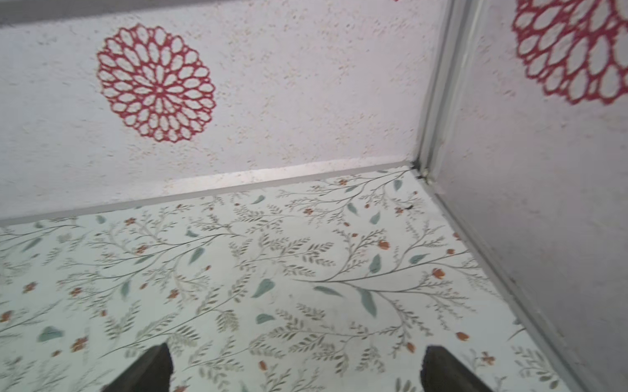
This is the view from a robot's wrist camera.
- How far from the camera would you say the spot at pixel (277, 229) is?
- 42.8 cm
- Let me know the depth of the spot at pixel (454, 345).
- 29.5 cm
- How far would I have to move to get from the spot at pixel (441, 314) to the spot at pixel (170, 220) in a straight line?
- 41.2 cm
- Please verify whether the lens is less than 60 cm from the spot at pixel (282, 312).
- yep
